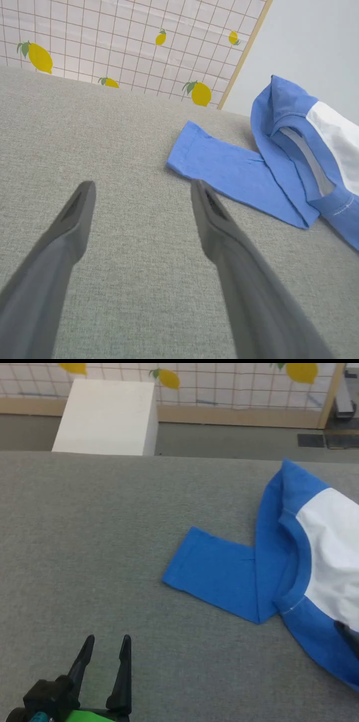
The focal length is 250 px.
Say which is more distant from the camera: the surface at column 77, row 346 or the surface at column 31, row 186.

Looks like the surface at column 31, row 186.

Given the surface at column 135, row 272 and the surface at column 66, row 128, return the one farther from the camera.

The surface at column 66, row 128 is more distant.

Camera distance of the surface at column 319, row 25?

101.0 centimetres, roughly.

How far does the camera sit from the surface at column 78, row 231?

The depth is 7.9 centimetres.

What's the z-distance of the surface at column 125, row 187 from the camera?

Its depth is about 20.9 centimetres.

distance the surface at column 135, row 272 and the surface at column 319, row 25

They're about 122.0 centimetres apart.

